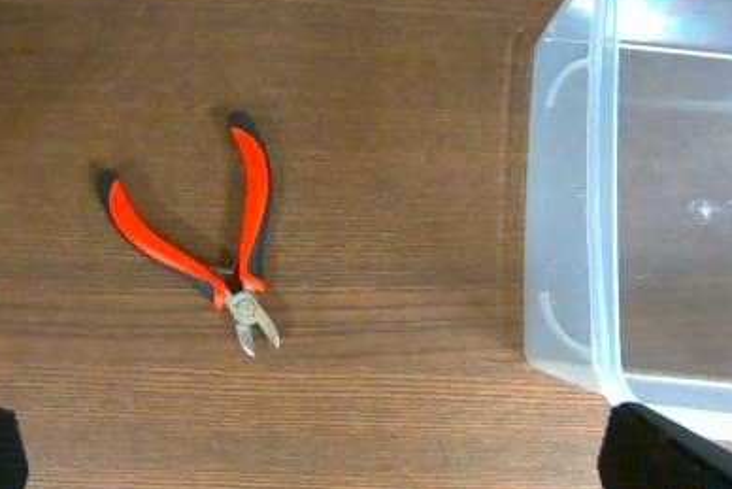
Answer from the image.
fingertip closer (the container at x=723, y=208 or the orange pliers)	The orange pliers.
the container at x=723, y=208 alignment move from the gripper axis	19.6 cm right; 5.1 cm down.
